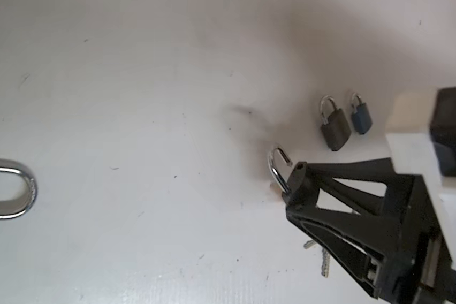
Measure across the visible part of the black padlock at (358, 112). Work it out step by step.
Real size ≈ 4.3 cm
Edge pixels: (352, 94), (365, 133)
Apparent size = sqrt((365 - 352)^2 + (133 - 94)^2) = 41 px
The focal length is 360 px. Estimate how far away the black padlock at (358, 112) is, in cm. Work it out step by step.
Distance = focal length * real size / apparent size = 360 * 4.3 / 41 = 37.8 cm
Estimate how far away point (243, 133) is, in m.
0.29
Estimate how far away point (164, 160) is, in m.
0.24
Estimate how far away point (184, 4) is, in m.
0.26
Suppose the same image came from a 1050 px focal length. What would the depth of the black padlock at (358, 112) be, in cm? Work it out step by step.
Distance = focal length * real size / apparent size = 1050 * 4.3 / 41 = 110.1 cm
